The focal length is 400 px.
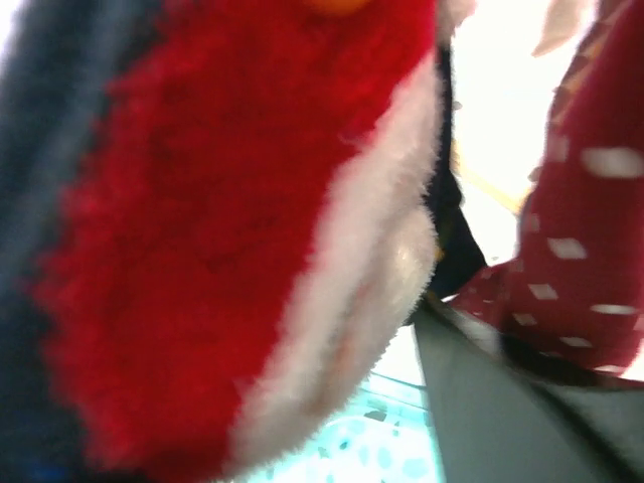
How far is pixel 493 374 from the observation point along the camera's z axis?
0.07 m

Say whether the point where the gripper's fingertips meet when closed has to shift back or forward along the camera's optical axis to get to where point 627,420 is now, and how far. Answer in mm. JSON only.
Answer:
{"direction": "back", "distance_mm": 108}

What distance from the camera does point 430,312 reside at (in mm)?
113

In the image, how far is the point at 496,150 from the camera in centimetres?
41.0

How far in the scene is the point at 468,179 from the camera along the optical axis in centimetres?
40.1

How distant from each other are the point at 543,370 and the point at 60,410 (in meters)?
0.08

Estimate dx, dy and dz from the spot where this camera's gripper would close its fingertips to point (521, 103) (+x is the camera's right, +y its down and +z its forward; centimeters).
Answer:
(20.9, -17.4, 27.6)

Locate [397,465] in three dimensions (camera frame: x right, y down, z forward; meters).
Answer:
(0.056, 0.181, 0.326)

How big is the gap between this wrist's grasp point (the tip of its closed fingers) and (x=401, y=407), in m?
0.23

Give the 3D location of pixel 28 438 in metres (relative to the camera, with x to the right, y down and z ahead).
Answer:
(-0.034, 0.022, 0.044)

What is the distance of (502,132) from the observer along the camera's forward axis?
1.369 ft

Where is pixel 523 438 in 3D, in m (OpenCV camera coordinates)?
(0.029, 0.029, 0.059)

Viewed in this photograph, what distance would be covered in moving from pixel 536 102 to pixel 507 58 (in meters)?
0.07

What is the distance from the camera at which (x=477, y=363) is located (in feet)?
0.26

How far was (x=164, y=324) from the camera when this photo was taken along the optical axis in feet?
0.18

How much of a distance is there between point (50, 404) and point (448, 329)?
0.08 m

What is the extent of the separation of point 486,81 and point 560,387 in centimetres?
47.2

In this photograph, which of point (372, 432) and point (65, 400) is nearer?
point (65, 400)

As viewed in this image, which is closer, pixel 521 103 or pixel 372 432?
pixel 372 432

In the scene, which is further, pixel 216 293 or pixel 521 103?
pixel 521 103

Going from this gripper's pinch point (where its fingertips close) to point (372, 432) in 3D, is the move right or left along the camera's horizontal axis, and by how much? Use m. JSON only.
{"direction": "right", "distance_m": 0.038}

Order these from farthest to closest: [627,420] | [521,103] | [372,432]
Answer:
1. [521,103]
2. [372,432]
3. [627,420]

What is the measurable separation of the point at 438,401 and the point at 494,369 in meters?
0.03

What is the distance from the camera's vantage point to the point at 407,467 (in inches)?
12.76

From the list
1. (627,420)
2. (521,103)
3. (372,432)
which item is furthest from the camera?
(521,103)

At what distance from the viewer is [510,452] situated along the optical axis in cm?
6.4
